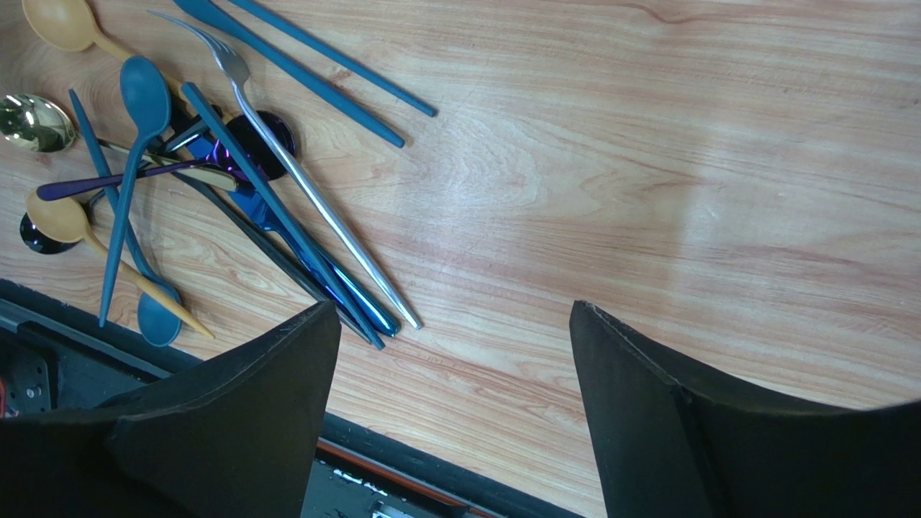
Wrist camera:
Input: The silver metal fork left of the gripper? Reply YES or NO.
Output: YES
Input: How far must the jaws travel forward to reach the level of the silver metal fork, in m? Number only.
Output: 0.162
Input: distance from fingertips to the purple spoon, in m? Number only.
Output: 0.314
